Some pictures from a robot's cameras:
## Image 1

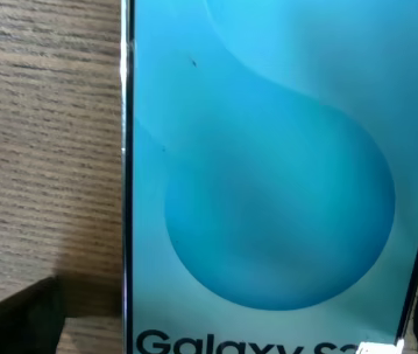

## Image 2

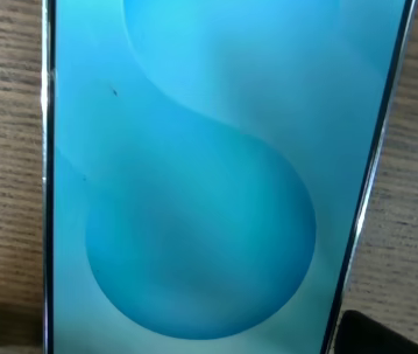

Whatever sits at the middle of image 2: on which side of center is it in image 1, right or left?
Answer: right
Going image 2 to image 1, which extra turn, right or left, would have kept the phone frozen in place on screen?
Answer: right
